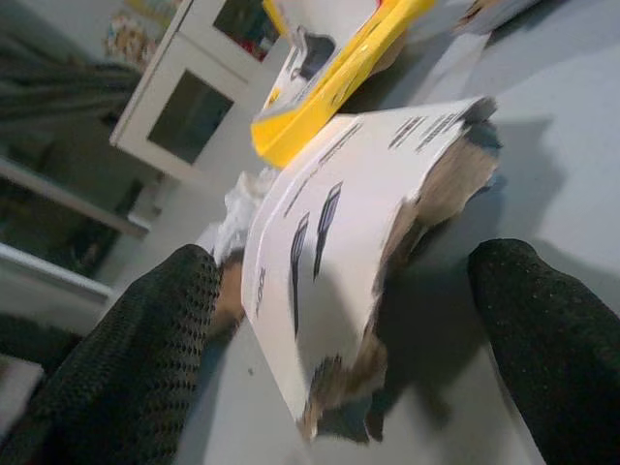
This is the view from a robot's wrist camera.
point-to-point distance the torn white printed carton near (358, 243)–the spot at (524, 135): 6 cm
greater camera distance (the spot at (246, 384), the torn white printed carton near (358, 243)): The spot at (246, 384)
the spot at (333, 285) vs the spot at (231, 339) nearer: The spot at (333, 285)
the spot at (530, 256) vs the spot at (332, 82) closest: The spot at (530, 256)
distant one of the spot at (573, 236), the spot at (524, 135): The spot at (524, 135)
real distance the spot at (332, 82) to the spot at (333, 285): 11 cm
